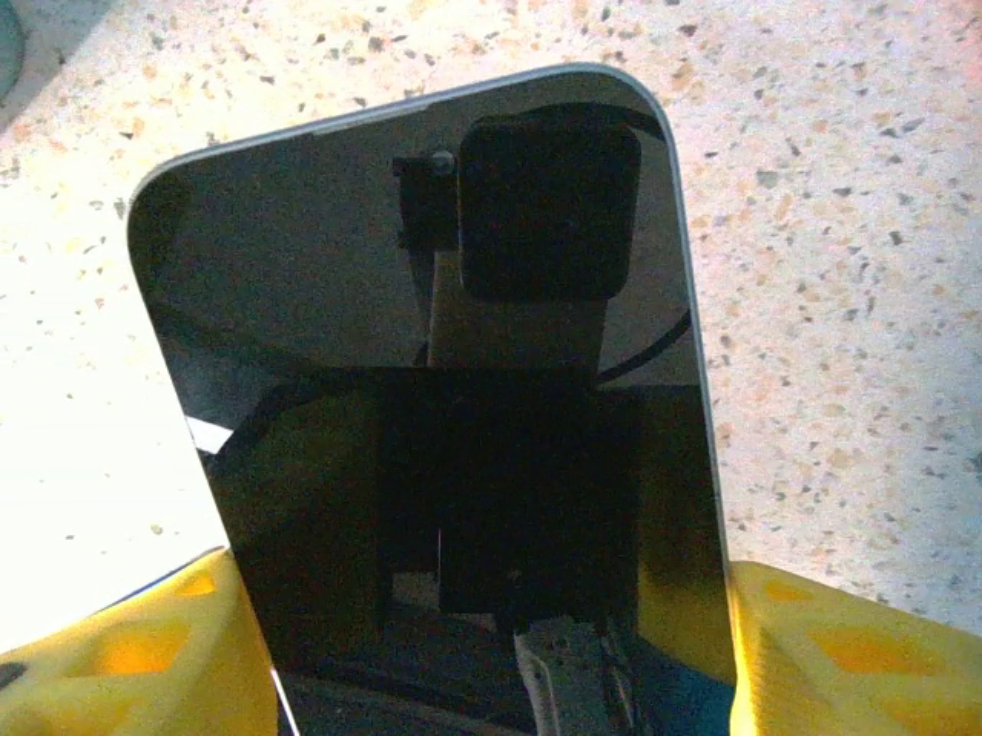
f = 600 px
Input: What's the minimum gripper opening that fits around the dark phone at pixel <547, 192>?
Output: 21 millimetres
